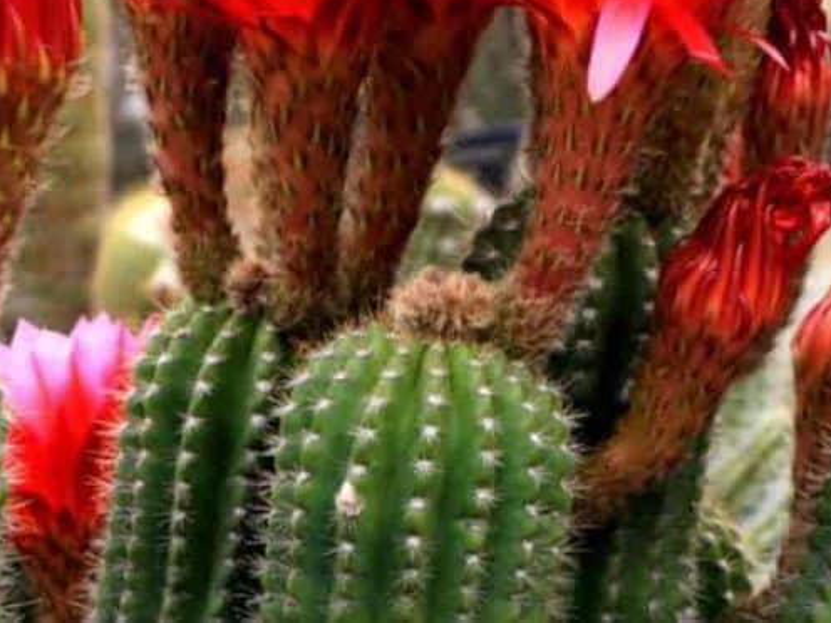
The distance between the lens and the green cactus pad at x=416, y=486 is 65.7 centimetres.
